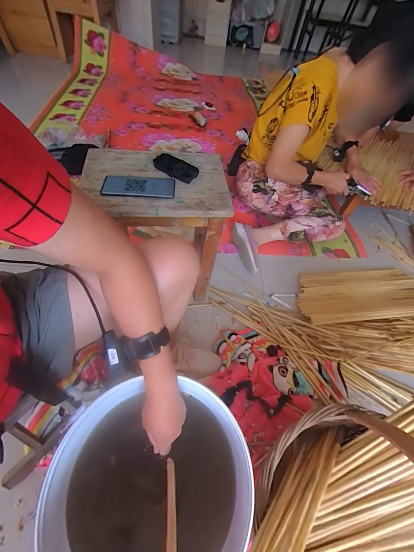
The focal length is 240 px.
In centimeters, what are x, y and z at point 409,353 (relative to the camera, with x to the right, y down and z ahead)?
(69.7, 26.7, 83.5)

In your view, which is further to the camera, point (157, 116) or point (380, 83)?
point (157, 116)

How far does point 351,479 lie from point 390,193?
3.536 ft

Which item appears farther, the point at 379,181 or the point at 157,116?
the point at 157,116

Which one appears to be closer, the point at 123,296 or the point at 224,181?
the point at 123,296

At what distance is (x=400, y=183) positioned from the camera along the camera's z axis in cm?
109.7

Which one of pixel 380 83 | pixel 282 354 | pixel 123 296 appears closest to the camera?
pixel 123 296

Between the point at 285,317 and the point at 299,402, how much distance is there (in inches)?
11.19

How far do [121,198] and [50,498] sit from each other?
1.706ft

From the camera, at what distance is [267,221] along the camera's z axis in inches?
44.92

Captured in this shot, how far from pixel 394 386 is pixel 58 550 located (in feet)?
3.07

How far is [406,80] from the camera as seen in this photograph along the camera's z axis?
1121mm

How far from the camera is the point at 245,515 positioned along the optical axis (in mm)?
340

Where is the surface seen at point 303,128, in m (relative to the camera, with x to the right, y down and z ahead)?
(0.337, -0.518, 0.852)

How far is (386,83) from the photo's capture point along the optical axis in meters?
1.16

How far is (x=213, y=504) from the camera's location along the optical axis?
15.31 inches

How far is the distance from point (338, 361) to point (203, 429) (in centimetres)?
55.5

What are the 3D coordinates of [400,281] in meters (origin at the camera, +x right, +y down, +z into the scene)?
(0.826, 0.021, 1.039)

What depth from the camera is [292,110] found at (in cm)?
85.7

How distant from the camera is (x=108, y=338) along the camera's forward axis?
371 mm

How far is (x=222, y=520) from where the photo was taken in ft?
1.22

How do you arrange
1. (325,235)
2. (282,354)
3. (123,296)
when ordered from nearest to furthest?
(123,296) → (282,354) → (325,235)

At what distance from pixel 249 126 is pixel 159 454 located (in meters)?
2.12
